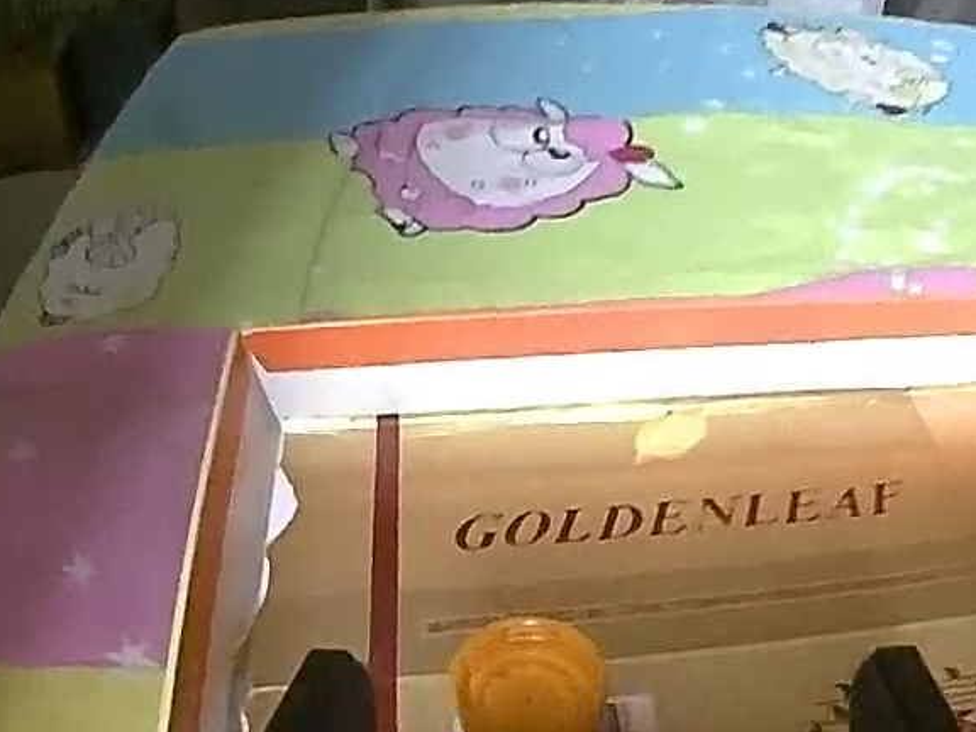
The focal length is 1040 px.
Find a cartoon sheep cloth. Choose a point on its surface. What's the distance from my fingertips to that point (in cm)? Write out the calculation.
Where the fingertips would meet: at (617, 670), depth ~ 13.1 cm
Cartoon sheep cloth: at (485, 166), depth ~ 39.0 cm
Forward = object depth - fingertip depth = 39.0 - 13.1 = 25.9 cm
Right of the fingertips ~ -5.1 cm
Down from the fingertips ~ -12.4 cm
Total distance = sqrt(forward**2 + right**2 + down**2) = sqrt(25.9**2 + (-5.1)**2 + (-12.4)**2) = 29.2 cm
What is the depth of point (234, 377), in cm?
24.3
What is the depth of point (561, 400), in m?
0.28
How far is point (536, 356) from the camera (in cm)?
27.2
